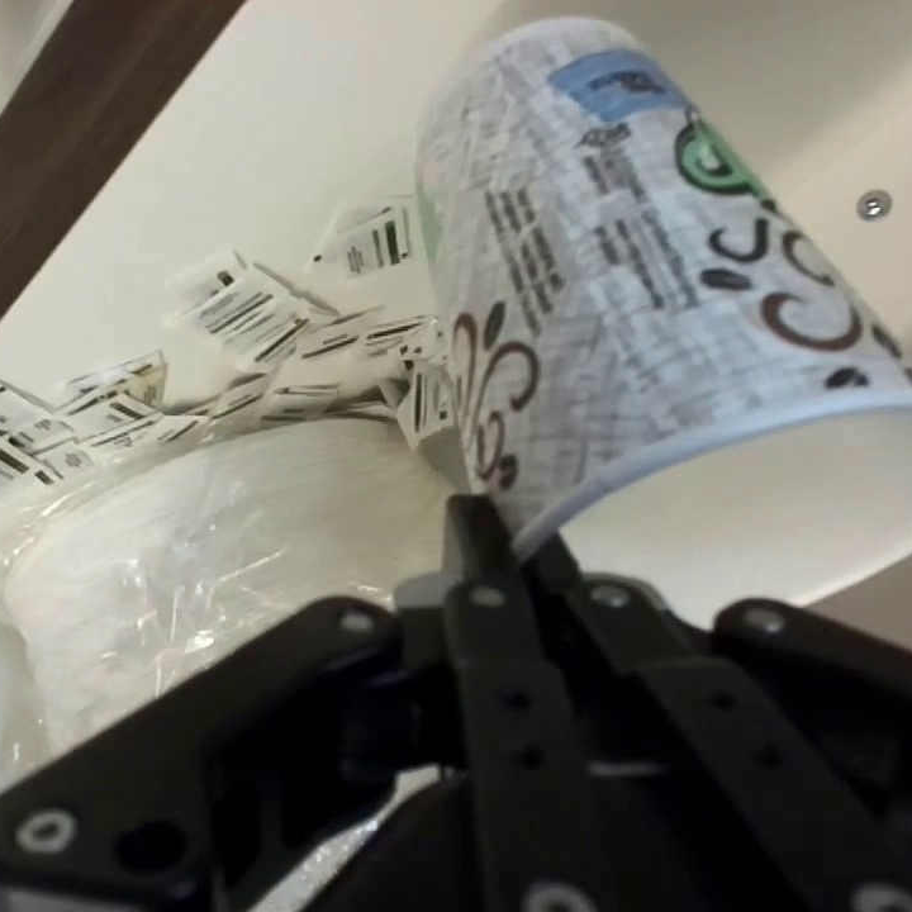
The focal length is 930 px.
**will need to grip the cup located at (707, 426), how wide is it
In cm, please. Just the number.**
6.9

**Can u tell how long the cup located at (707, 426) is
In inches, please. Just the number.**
5.1

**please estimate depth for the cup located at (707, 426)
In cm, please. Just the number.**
13.2

